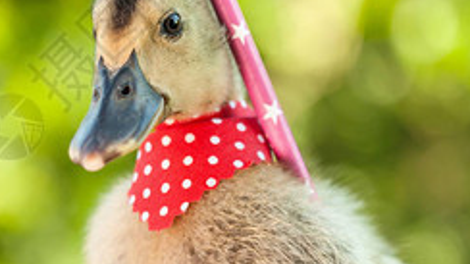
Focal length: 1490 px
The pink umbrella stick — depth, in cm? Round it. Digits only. 37
